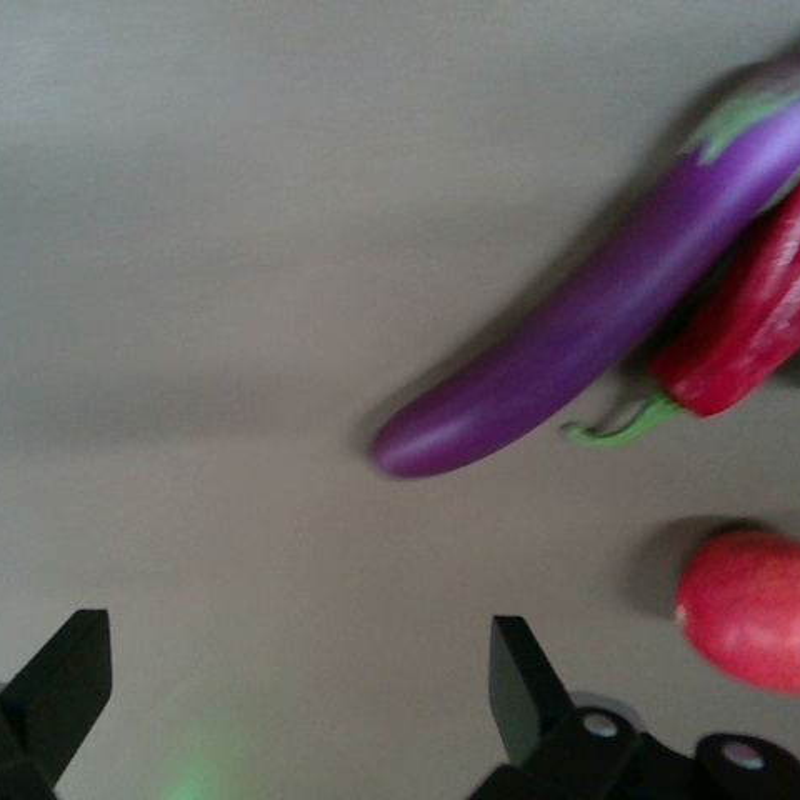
gripper move toward the chili located at (x=764, y=297): Right: 0.172 m; up: 0.097 m; forward: 0.090 m.
